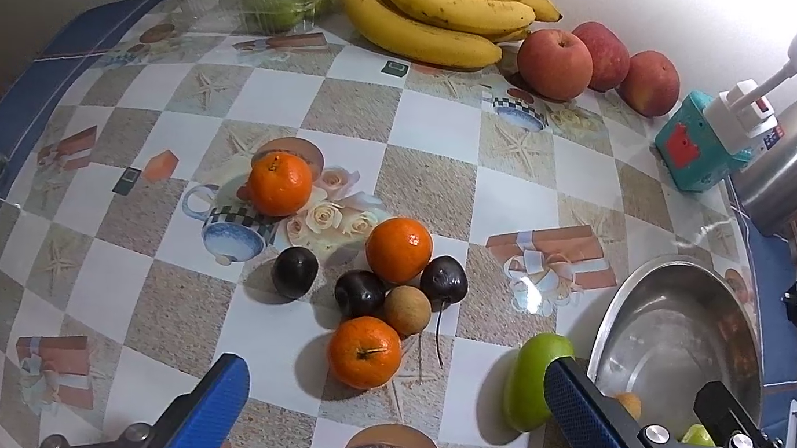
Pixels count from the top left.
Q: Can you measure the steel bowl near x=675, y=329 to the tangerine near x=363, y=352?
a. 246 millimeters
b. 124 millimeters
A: a.
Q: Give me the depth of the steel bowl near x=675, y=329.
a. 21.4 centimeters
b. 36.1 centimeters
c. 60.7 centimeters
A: a.
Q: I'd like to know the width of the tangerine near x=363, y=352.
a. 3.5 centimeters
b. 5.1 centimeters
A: a.
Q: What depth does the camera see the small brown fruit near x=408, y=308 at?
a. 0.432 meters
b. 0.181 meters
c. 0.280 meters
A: b.
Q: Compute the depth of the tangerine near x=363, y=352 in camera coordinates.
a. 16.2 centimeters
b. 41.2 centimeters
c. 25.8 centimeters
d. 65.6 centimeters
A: a.
